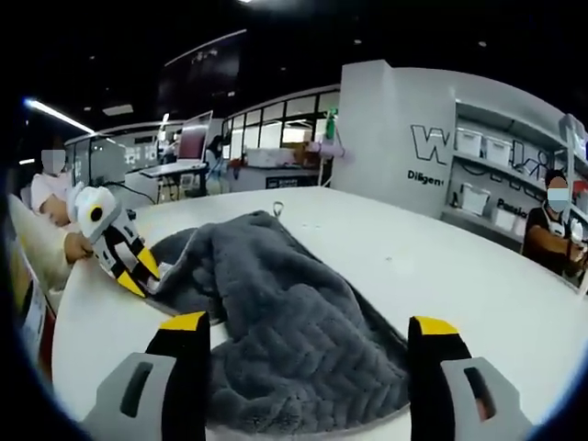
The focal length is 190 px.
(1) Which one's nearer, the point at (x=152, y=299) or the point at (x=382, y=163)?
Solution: the point at (x=152, y=299)
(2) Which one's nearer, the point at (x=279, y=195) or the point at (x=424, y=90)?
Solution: the point at (x=279, y=195)
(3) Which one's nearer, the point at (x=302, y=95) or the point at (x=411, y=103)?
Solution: the point at (x=411, y=103)
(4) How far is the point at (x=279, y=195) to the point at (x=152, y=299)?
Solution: 0.72m
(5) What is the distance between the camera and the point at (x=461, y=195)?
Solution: 1.79m
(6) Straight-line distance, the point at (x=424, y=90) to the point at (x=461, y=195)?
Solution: 1.47m
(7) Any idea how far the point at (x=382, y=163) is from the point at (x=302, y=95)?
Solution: 2.82m
